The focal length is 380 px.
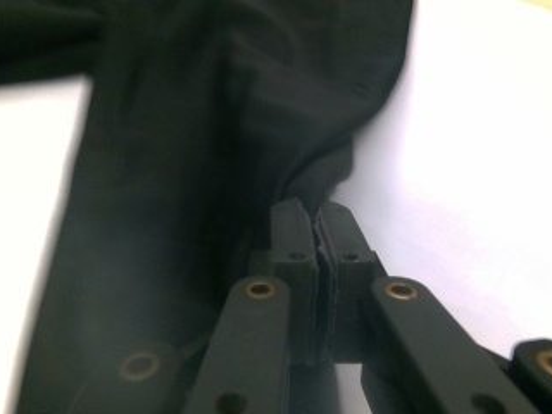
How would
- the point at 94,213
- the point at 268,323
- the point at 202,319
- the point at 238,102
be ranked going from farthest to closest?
1. the point at 238,102
2. the point at 94,213
3. the point at 202,319
4. the point at 268,323

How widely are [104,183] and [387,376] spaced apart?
146mm

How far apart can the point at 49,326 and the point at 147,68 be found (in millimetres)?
143

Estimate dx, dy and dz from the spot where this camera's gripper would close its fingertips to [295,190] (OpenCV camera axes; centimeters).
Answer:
(0.1, -1.4, 5.9)

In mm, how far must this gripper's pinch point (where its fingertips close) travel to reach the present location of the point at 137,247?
72

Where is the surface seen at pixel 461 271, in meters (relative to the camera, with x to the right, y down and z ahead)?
(0.083, 0.029, 0.167)

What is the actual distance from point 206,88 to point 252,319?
16.5cm

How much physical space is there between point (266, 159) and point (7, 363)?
127 mm

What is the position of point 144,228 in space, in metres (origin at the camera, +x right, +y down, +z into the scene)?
(-0.055, 0.009, 0.155)

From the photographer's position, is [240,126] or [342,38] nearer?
[240,126]

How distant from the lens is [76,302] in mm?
125

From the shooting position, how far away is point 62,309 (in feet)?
0.403

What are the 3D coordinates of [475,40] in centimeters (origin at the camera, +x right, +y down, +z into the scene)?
(14.4, -12.1, 27.0)

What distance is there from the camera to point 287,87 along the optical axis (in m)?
0.206

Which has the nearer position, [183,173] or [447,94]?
[183,173]

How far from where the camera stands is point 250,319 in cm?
6.3

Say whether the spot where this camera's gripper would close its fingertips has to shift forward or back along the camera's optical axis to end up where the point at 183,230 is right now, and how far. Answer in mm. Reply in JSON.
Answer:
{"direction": "forward", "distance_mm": 46}

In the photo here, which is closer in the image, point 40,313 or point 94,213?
point 40,313

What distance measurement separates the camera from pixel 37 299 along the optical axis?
0.137m

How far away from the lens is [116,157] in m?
0.175

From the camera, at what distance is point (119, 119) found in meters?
0.188

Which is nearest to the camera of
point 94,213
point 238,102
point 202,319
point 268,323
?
point 268,323

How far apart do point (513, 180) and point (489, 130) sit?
3.6 cm

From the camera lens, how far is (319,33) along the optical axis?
0.778 feet

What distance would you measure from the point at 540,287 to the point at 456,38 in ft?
0.616

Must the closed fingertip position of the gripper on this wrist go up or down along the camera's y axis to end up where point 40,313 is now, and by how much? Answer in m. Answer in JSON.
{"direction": "down", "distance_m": 0.030}

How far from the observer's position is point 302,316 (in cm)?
7.9
